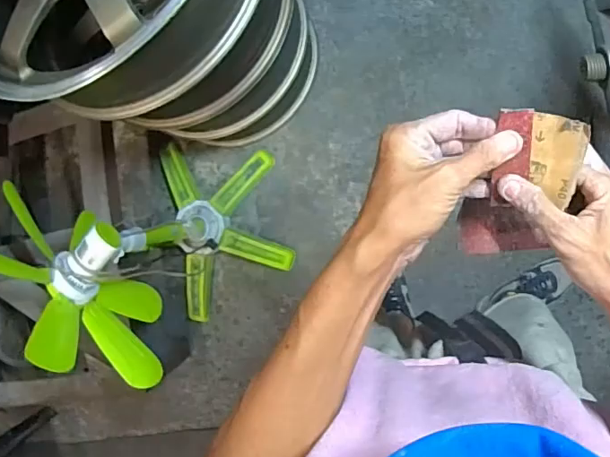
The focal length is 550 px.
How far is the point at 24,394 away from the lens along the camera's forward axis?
113.3 centimetres

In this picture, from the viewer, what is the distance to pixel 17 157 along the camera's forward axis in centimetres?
150.7

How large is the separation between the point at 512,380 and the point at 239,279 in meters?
1.04

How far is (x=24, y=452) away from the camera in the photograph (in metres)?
1.63

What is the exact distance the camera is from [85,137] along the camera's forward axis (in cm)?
112.7

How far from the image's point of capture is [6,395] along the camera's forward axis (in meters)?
1.13

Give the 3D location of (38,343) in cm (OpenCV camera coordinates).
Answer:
(-38.8, 14.8, 70.4)

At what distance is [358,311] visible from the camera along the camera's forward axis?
370 millimetres

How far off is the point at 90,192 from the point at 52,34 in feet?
1.32

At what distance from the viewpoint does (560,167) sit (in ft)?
1.23

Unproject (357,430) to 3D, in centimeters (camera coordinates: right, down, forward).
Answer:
(3.3, 14.1, 36.9)

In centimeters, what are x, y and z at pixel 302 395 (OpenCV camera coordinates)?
(-0.4, 11.2, 36.3)

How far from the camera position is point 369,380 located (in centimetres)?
44.5

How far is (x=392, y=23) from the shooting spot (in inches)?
51.74
